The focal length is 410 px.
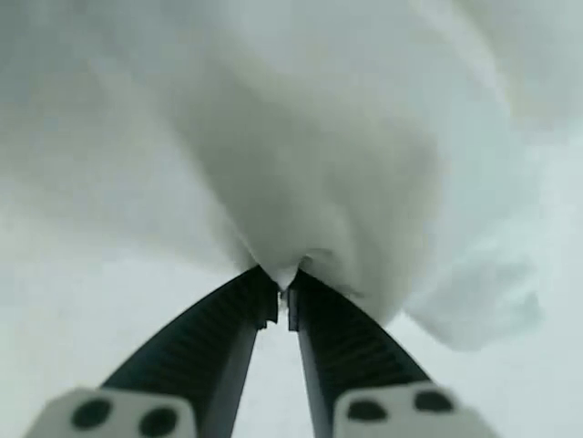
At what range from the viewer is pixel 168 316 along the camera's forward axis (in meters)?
0.134

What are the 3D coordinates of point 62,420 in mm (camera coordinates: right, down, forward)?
(-40, 34, 70)

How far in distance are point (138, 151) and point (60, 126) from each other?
0.066 feet

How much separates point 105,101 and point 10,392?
12.2 centimetres

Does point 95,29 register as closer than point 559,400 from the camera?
Yes

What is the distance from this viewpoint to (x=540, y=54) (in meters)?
0.096

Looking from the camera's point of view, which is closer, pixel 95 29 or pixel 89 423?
pixel 89 423

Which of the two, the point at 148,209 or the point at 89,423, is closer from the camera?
the point at 89,423

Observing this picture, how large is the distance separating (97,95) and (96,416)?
0.247 feet

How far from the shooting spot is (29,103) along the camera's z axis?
0.105m

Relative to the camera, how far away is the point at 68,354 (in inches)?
5.64

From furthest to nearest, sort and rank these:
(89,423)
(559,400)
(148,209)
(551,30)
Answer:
(559,400) > (148,209) > (551,30) > (89,423)

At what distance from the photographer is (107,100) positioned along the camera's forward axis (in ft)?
0.345

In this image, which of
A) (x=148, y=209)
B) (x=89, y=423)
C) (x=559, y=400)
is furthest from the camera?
(x=559, y=400)

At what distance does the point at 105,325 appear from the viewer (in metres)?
0.137

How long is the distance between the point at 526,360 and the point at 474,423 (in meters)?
0.079

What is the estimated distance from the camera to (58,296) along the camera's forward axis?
13.2 cm

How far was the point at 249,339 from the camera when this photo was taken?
0.112m

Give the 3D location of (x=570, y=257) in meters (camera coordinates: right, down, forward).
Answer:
(0.079, 0.011, 0.120)

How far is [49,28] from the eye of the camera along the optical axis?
0.097 metres

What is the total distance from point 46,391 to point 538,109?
0.186 meters

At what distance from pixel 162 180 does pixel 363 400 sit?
0.251 feet

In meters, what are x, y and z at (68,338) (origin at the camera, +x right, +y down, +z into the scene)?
(-0.079, 0.041, 0.140)
